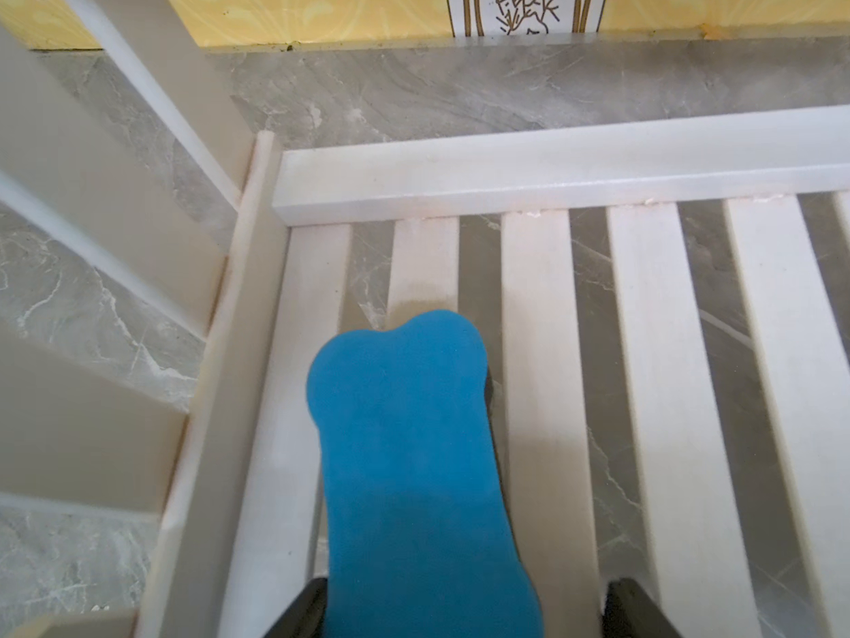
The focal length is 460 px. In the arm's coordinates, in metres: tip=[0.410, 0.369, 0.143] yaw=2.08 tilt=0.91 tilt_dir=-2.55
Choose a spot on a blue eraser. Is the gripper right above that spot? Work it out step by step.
Blue eraser: pixel (434, 612)
Spot straight below the gripper: (466, 604)
Offset right in the picture ≈ -0.004 m
Offset up in the picture ≈ -0.001 m
Picture right, in the arm's axes = (cos(yaw), sin(yaw)) = (cos(2.08), sin(2.08)) = (-0.487, 0.873)
Picture up, in the arm's axes = (-sin(yaw), cos(yaw)) = (-0.873, -0.487)
Move = offset right × picture right + offset up × picture up = -0.004 × (-0.487, 0.873) + (-0.001) × (-0.873, -0.487) = (0.003, -0.003) m
Goal = tip + move = (0.410, 0.369) + (0.003, -0.003) = (0.413, 0.366) m
Length of the move = √(0.003² + (-0.003)²) = 0.004 m
Lined up (within 0.02 m)? 0.004 < 0.02, so yes
